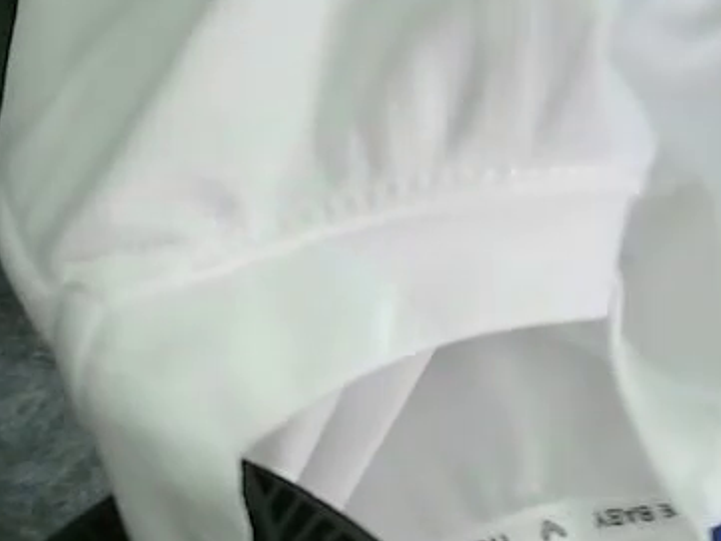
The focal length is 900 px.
> How far away does the surface at (44, 504) sit from the point where this was shot? [meters] Roughly is fine.
Approx. 0.21 meters.
> What distance is there between the surface at (18, 538) and the surface at (44, 504)? [meters] Roughly is fine.
Approx. 0.01 meters.
> I need the actual distance from the surface at (230, 522) to the surface at (34, 342), not the on-screen one. [meters] Roughly is fine.
Approx. 0.11 meters.
> Is the surface at (292, 516) nearer to the point the photo was taken from than the surface at (18, 538)?
Yes.
> Estimate the true distance between the surface at (292, 516) and the surface at (126, 522). [meters] Roughly is fine.
Approx. 0.02 meters.
